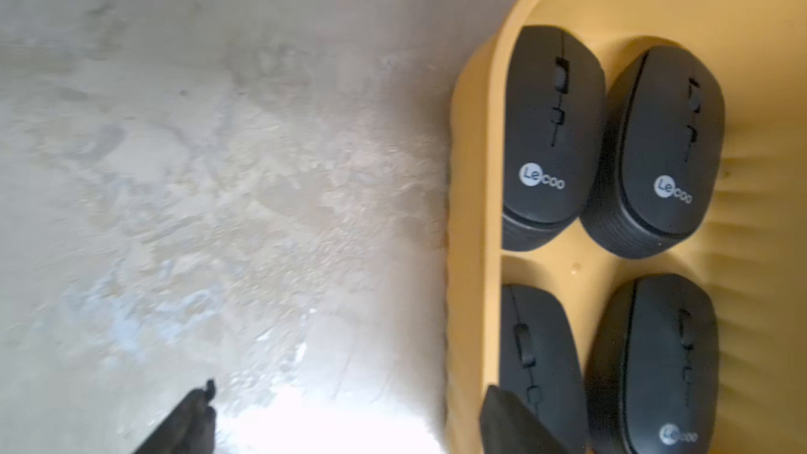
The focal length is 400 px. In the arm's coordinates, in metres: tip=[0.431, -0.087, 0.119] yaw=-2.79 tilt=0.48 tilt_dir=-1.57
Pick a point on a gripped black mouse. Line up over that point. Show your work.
Gripped black mouse: at (654, 359)
Spot straight below the gripper: (323, 294)
Offset right in the picture ≈ 0.151 m
Offset up in the picture ≈ -0.028 m
Picture right, in the arm's axes = (cos(yaw), sin(yaw)) = (cos(-2.79), sin(-2.79)) = (-0.939, -0.344)
Picture up, in the arm's axes = (-sin(yaw), cos(yaw)) = (0.344, -0.939)
Move = offset right × picture right + offset up × picture up = 0.151 × (-0.939, -0.344) + (-0.028) × (0.344, -0.939) = (-0.151, -0.026) m
Target = tip + move = (0.431, -0.087) + (-0.151, -0.026) = (0.280, -0.113) m
Distance to move = √((-0.151)² + (-0.026)²) = 0.153 m
Lined up before moving (within 0.02 m)? 0.153 ≥ 0.02, so no
